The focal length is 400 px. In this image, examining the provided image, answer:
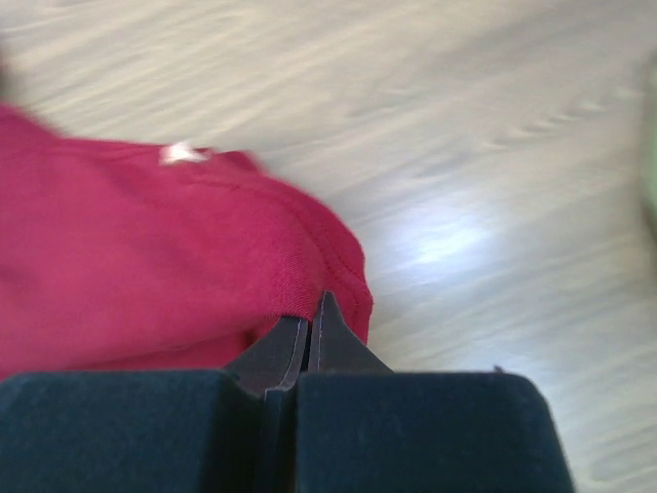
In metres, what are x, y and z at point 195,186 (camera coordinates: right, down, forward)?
(-0.087, -0.040, 0.259)

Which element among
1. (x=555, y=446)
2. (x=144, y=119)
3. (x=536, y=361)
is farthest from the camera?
(x=144, y=119)

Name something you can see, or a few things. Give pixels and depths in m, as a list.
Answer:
- small white label (183, 154): 0.279 m

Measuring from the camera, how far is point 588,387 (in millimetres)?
245

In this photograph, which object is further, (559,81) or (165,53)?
(165,53)

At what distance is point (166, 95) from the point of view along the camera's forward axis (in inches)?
11.82

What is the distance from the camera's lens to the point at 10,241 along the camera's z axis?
0.952ft

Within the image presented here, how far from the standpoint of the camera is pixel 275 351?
0.090 meters

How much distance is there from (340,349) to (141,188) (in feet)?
0.787

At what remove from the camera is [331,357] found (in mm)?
85

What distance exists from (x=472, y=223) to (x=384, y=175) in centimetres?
6.7

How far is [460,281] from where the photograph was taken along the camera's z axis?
261 millimetres

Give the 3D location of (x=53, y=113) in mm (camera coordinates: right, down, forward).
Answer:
(-215, -105, 309)

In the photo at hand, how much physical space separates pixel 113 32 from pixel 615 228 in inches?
15.34

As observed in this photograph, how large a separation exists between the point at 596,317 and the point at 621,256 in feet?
0.139

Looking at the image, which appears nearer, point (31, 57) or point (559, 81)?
point (559, 81)

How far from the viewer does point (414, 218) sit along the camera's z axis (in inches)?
10.60

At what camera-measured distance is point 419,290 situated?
263mm
